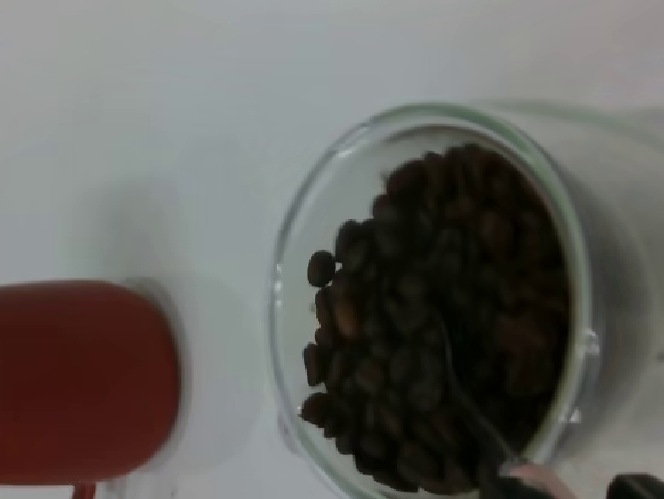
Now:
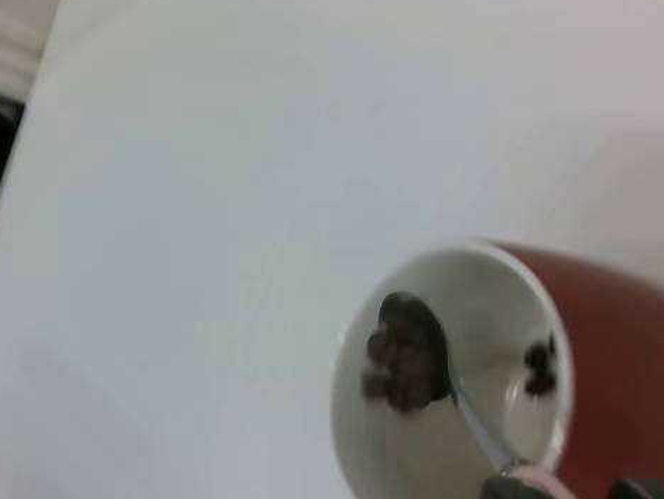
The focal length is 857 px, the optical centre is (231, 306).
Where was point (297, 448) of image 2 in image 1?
hidden
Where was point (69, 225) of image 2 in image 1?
out of view
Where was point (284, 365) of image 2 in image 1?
hidden
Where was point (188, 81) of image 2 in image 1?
out of view
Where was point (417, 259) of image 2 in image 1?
out of view
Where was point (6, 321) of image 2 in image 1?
out of view
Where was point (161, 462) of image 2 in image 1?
out of view
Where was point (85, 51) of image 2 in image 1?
out of view
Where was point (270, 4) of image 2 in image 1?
out of view
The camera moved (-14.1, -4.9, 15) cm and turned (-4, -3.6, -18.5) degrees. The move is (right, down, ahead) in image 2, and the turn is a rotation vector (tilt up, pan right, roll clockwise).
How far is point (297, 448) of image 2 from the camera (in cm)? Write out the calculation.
Same point in image 1: hidden, so can't triangulate
Depth ≈ 38.7 cm
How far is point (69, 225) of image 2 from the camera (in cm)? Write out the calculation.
Same point in image 1: out of view, so can't triangulate
Depth ≈ 65.1 cm
